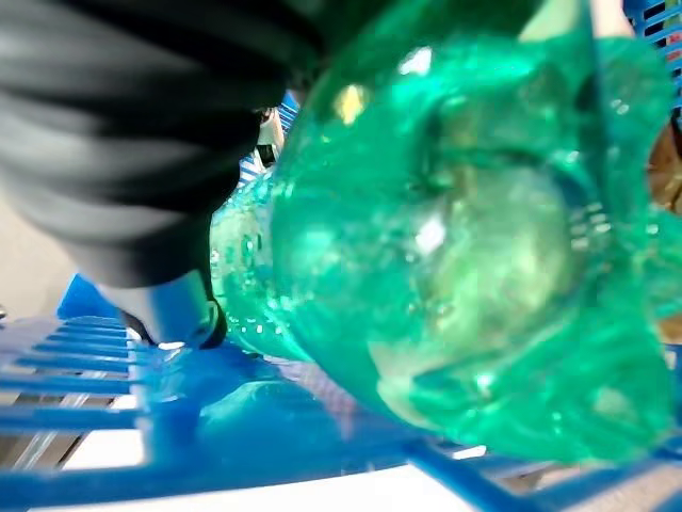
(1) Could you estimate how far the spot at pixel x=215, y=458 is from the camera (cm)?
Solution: approximately 9.2 cm
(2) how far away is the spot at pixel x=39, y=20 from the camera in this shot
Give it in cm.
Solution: approximately 6.4 cm
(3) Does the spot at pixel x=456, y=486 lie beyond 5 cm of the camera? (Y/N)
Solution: Y
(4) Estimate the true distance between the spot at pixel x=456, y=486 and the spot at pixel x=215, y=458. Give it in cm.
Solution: approximately 6.4 cm
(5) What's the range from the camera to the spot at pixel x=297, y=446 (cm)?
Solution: approximately 10.6 cm
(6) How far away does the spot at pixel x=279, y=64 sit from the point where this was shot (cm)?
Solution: approximately 9.2 cm
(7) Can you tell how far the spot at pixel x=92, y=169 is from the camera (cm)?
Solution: approximately 9.1 cm
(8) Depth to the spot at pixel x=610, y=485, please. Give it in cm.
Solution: approximately 10.2 cm
